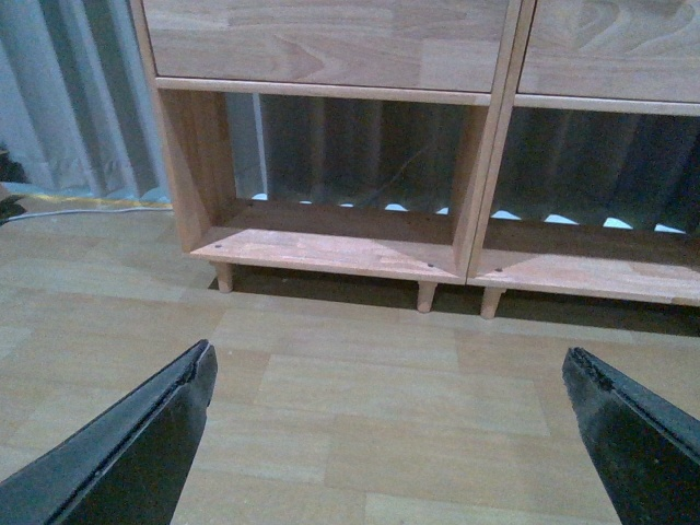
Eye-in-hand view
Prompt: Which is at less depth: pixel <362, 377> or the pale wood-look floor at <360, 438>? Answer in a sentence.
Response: Comparing pixel <362, 377> and the pale wood-look floor at <360, 438>, the smaller distance from the camera belongs to the pale wood-look floor at <360, 438>.

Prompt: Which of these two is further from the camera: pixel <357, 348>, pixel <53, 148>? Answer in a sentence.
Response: Depth comparison of pixel <357, 348> and pixel <53, 148>: the farther is pixel <53, 148>.

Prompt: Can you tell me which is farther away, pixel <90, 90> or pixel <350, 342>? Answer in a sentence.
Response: Of pixel <90, 90> and pixel <350, 342>, the more remote from the camera is pixel <90, 90>.

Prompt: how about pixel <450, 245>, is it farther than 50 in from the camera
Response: no

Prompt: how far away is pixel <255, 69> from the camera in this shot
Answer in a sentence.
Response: In this image, the depth of pixel <255, 69> is roughly 28 in.

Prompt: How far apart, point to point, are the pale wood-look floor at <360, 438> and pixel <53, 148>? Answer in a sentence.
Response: The real-world distance between the pale wood-look floor at <360, 438> and pixel <53, 148> is approximately 48 in.

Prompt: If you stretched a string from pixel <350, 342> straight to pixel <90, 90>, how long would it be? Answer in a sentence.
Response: Pixel <350, 342> and pixel <90, 90> are 38 in apart.

